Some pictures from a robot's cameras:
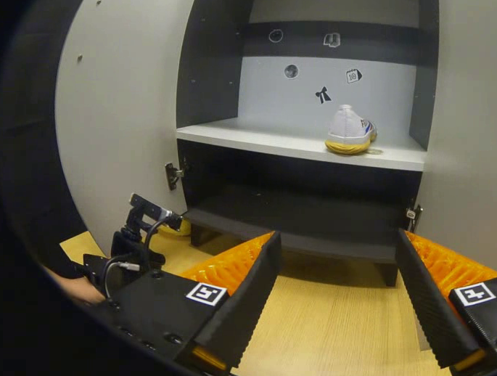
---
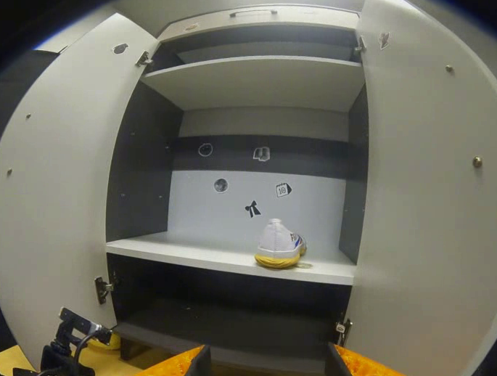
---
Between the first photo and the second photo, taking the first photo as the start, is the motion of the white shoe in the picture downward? yes
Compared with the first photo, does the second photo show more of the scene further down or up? up
